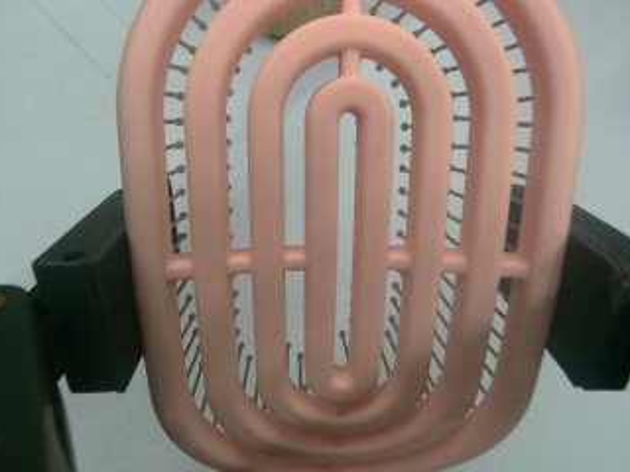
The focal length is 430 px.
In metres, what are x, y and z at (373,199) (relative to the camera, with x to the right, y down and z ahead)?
(0.009, -0.006, 0.069)

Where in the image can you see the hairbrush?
(349, 244)

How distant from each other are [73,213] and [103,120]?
0.054 meters

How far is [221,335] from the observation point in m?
0.075

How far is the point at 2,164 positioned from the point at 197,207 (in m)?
0.200

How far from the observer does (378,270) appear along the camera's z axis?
0.072 meters

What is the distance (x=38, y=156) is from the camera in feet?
0.705

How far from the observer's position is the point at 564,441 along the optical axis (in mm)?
187

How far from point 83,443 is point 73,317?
13.5 cm

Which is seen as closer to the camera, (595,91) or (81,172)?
(81,172)

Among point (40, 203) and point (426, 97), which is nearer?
point (426, 97)

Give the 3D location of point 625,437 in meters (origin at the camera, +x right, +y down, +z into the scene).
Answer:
(0.139, 0.091, 0.190)

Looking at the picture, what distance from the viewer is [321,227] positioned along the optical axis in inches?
2.72

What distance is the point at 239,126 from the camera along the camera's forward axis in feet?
0.761

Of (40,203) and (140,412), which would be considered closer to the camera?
(140,412)

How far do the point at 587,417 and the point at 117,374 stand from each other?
8.11 inches

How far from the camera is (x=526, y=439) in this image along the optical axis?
0.186 meters

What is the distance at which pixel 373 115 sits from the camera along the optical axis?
0.065m
